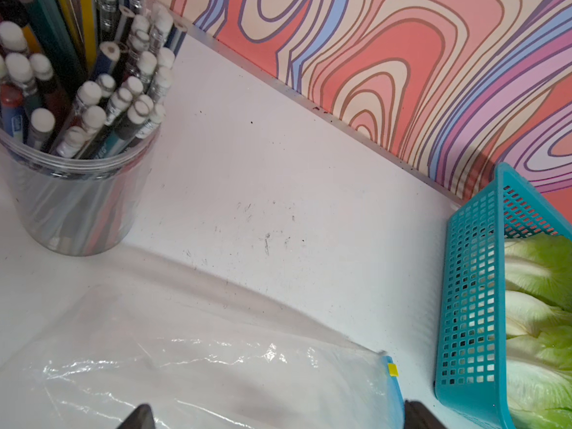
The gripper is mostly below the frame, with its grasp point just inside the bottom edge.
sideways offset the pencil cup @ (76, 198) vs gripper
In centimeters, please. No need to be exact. left by 12cm
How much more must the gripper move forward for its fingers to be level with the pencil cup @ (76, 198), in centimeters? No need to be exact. about 12cm
